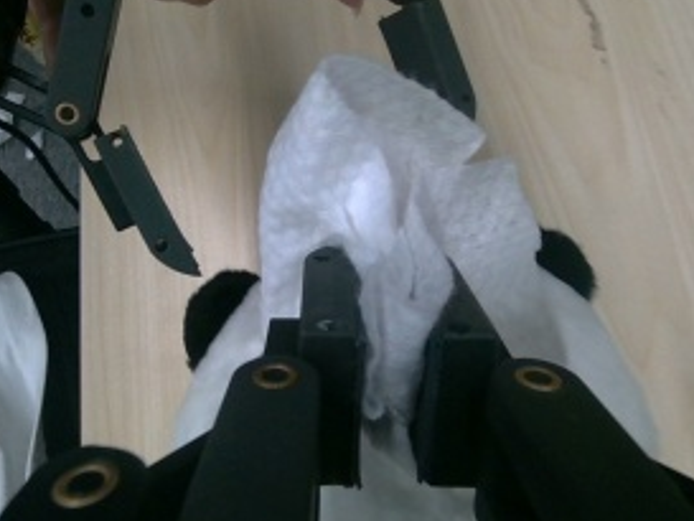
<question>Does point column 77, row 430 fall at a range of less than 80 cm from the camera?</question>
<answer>yes</answer>
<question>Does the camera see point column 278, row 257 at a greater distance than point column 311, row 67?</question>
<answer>no</answer>
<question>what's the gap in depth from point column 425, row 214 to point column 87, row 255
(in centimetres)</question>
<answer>roughly 14.5 cm</answer>
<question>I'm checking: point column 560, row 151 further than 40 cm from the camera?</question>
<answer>no</answer>
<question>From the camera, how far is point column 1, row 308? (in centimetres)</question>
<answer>roughly 33.0 cm</answer>
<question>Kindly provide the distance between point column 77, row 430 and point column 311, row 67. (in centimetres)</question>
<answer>roughly 24.6 cm</answer>
